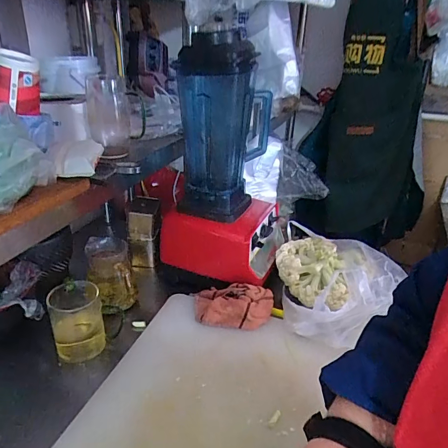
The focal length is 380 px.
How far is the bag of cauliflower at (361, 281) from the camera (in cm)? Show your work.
Opposite edges: (379, 251), (299, 336)
Real size ~ 22.6 cm
Apparent size = sqrt((379 - 299)**2 + (336 - 251)**2) = 117 px
Distance from the camera = focal length * real size / apparent size = 380 * 22.6 / 117 = 73.4 cm
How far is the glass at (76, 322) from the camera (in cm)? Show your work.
Opposite edges: (68, 281), (83, 361)
Real size ~ 13.9 cm
Apparent size = sqrt((83 - 68)**2 + (361 - 281)**2) = 81 px
Distance from the camera = focal length * real size / apparent size = 380 * 13.9 / 81 = 65.2 cm
